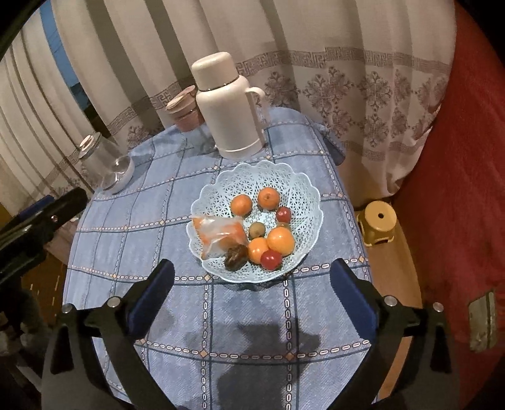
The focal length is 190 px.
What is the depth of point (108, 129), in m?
0.519
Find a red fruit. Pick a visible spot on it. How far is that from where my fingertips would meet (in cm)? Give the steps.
Where the fingertips would meet: at (252, 259), depth ≈ 12.9 cm
Red fruit: at (270, 259), depth ≈ 25.5 cm
Forward = object depth − fingertip depth = 25.5 − 12.9 = 12.6 cm
Right of the fingertips ≈ 2.7 cm
Down from the fingertips ≈ 3.6 cm
Straight-line distance = √(forward² + right² + down²) = √(12.6² + 2.7² + 3.6²) = 13.4 cm
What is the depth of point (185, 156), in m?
0.524
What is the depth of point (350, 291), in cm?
8.2
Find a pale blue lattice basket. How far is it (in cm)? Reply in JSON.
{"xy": [246, 178], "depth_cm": 36.8}
